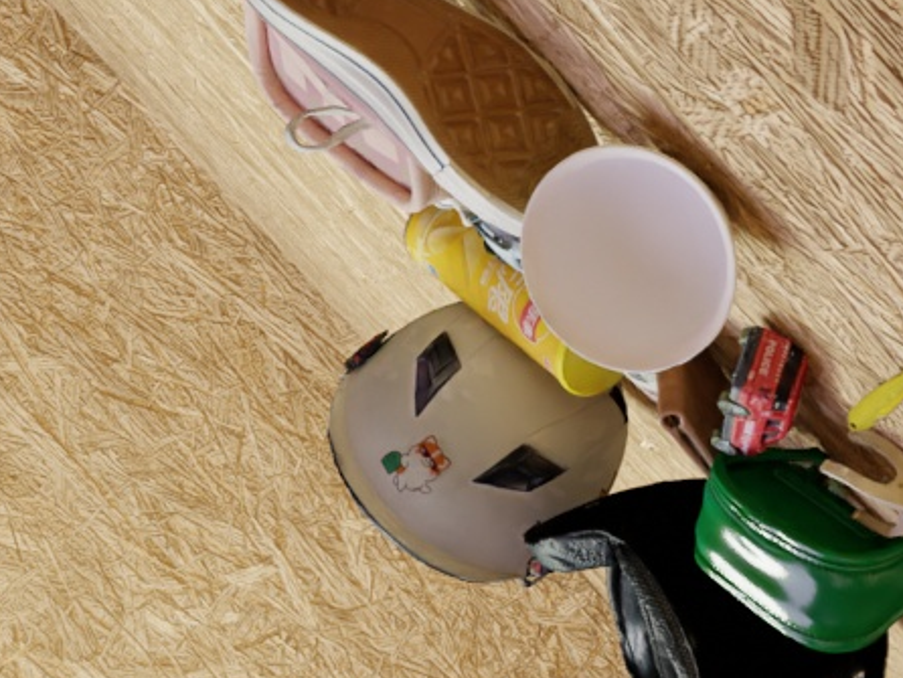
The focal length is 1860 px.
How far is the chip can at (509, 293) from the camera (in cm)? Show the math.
Edges: (413, 213), (599, 394)
True size across the line of sight ≈ 19.2 cm
Apparent size = √((599 - 413)² + (394 - 213)²) = 260 px
Depth = focal length · true size / apparent size = 1860 · 19.2 / 260 = 137.4 cm
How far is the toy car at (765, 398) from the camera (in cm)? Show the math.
Edges: (772, 327), (739, 455)
True size across the line of sight ≈ 7.7 cm
Apparent size = √((772 - 739)² + (455 - 327)²) = 132 px
Depth = focal length · true size / apparent size = 1860 · 7.7 / 132 = 108.5 cm
